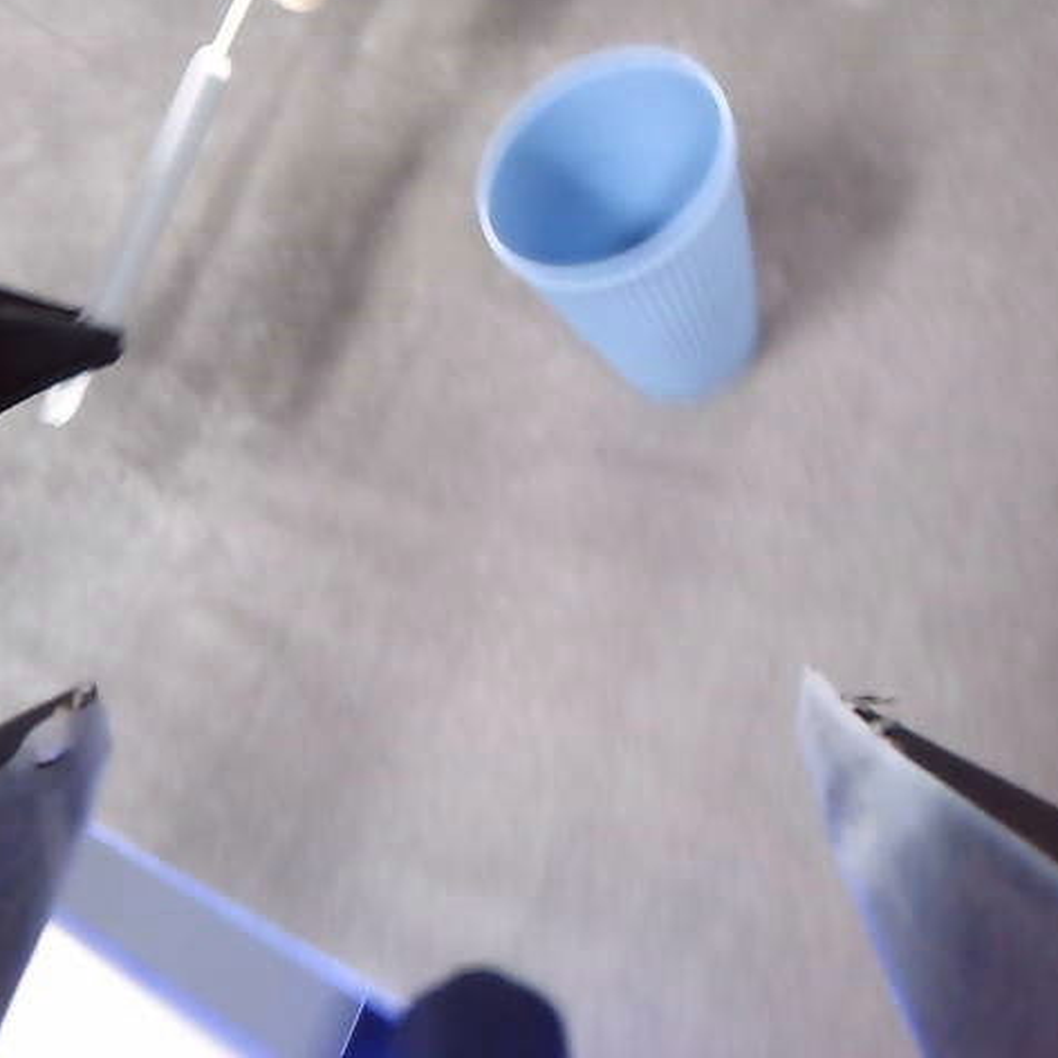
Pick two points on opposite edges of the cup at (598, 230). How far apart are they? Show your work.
True size ≈ 7.9 cm
Edge pixels: (488, 246), (746, 210)
Size in the image = √((746 − 488)² + (246 − 210)²) = 260 px
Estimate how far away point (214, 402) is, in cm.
50.9
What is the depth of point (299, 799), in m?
0.409
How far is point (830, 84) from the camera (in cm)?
42.1
